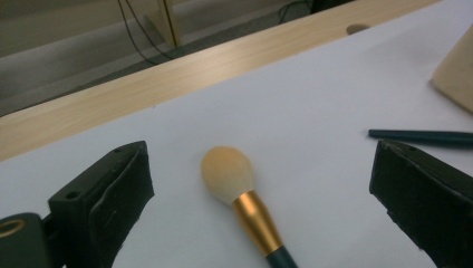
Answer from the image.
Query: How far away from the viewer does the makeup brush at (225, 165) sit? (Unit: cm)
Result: 19.4
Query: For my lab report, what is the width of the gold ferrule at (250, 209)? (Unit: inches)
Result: 0.8
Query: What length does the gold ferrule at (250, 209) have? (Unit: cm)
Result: 4.6
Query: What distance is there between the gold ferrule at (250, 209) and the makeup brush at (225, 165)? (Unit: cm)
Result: 3.9
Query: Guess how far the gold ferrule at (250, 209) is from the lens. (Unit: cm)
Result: 18.2
